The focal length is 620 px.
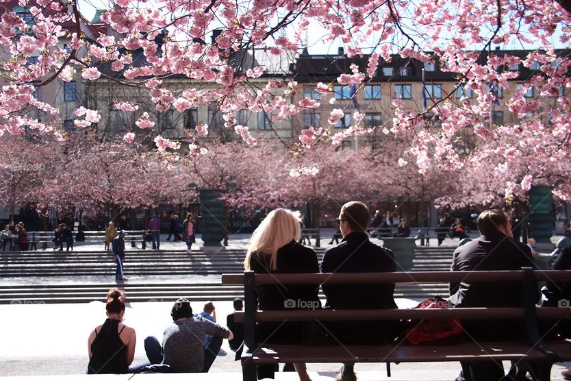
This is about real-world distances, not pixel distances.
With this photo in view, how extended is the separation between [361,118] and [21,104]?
5.03 meters

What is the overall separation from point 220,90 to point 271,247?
493 centimetres

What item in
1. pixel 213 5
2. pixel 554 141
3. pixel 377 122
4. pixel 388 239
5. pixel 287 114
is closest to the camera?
pixel 213 5

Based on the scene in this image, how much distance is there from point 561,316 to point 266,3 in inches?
186

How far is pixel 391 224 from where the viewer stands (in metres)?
35.5

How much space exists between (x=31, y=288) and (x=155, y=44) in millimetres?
12677

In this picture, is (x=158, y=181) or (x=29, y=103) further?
(x=158, y=181)

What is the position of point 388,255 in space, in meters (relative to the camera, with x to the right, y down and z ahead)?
(0.77, 0.48, 4.58)

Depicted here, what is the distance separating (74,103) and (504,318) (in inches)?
1683

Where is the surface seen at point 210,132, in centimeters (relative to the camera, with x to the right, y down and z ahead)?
(-518, -400, 4250)

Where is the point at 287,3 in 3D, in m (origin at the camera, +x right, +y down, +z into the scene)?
(0.02, -2.41, 7.92)

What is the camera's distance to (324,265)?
4.56 meters

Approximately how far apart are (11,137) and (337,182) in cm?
2142

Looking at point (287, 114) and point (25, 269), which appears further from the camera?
point (25, 269)

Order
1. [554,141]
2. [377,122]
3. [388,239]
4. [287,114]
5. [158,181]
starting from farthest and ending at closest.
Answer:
1. [377,122]
2. [158,181]
3. [388,239]
4. [554,141]
5. [287,114]

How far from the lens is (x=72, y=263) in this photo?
75.8 feet

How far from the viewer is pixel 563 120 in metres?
12.1

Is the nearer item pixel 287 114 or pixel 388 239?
pixel 287 114

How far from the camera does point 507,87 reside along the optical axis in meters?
10.7

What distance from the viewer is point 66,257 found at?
2384 cm

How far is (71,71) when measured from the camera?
9.24m

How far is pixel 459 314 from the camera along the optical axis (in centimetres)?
395

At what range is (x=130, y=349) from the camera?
236 inches
